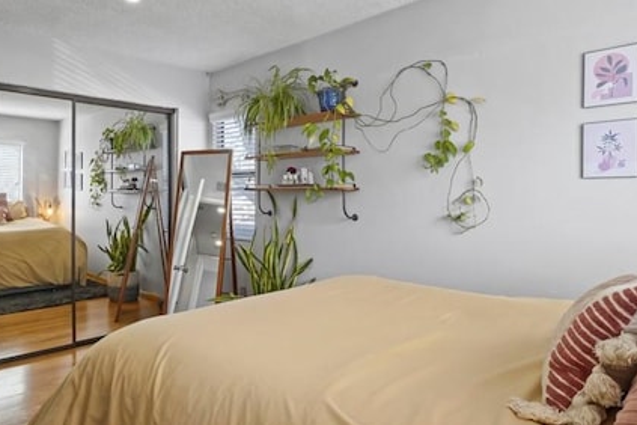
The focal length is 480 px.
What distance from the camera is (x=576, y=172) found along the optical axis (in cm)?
254

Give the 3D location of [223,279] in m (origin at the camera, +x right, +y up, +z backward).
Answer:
(-0.82, -0.57, -4.01)

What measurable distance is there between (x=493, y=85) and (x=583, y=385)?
2.10m

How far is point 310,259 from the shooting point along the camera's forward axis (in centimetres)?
371

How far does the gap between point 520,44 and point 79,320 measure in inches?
147

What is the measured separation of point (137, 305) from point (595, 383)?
386 centimetres

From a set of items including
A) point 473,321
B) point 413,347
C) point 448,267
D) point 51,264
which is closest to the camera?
point 413,347

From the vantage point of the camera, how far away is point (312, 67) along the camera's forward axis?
373 centimetres

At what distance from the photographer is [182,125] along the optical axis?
4.42 meters

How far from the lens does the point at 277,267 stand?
3754 mm

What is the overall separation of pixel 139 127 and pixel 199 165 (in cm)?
65

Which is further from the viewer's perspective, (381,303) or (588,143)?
(588,143)

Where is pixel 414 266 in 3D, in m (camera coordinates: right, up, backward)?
(0.60, -0.34, -3.13)

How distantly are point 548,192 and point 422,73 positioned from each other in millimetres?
1046

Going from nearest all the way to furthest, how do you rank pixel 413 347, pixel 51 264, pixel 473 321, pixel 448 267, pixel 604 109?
1. pixel 413 347
2. pixel 473 321
3. pixel 604 109
4. pixel 448 267
5. pixel 51 264

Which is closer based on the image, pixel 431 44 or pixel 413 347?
pixel 413 347

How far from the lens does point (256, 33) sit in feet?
11.8

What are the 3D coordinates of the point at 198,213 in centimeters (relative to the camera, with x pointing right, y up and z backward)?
(-107, -1, -410)

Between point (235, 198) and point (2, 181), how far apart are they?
188 cm

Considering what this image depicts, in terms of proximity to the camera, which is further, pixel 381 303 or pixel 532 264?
pixel 532 264

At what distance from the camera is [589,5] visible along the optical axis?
2.50m

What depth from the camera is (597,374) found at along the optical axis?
1.00 m

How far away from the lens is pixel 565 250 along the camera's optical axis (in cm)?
257
